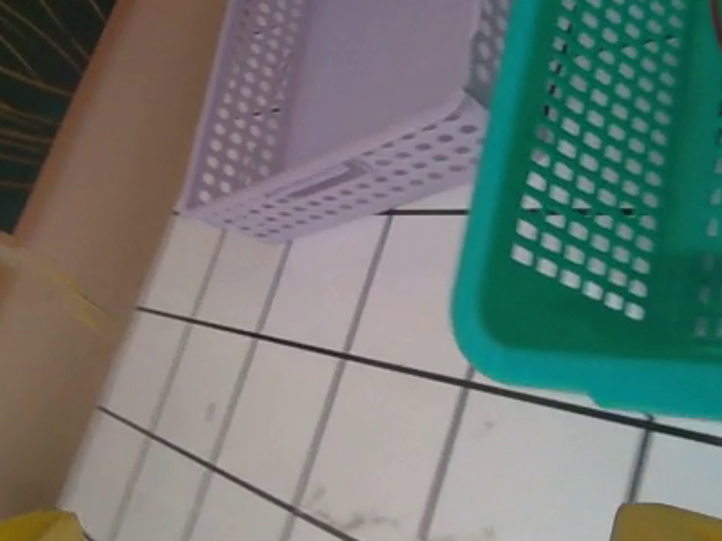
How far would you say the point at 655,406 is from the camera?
0.672 ft

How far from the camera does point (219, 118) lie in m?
0.546

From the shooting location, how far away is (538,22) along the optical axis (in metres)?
0.297

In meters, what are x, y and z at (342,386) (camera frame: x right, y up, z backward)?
(-0.012, -0.072, -0.447)

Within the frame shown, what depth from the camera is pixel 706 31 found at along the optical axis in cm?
35.1

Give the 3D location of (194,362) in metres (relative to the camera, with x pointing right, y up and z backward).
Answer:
(-0.135, -0.075, -0.575)

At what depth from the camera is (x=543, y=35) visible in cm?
29.8

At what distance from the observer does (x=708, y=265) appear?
312 mm

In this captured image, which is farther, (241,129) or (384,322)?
(241,129)

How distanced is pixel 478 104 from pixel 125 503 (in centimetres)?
42.6

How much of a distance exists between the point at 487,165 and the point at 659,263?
0.316 ft

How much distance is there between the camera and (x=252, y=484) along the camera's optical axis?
47.1cm

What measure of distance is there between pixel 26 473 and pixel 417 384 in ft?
1.613

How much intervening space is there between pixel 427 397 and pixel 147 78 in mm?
529

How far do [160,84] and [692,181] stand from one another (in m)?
0.598

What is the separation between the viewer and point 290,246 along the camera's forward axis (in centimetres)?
54.2

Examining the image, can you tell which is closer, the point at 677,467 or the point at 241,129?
the point at 677,467

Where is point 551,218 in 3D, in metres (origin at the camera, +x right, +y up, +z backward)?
(0.088, 0.024, -0.336)

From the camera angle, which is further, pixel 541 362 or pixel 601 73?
pixel 601 73

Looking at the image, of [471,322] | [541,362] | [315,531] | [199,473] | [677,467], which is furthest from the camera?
[199,473]

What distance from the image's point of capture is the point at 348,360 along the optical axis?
0.451m

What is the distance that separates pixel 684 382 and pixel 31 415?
0.663 metres

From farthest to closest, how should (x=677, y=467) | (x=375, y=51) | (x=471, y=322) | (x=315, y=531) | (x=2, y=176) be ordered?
(x=2, y=176) > (x=375, y=51) > (x=315, y=531) > (x=677, y=467) > (x=471, y=322)
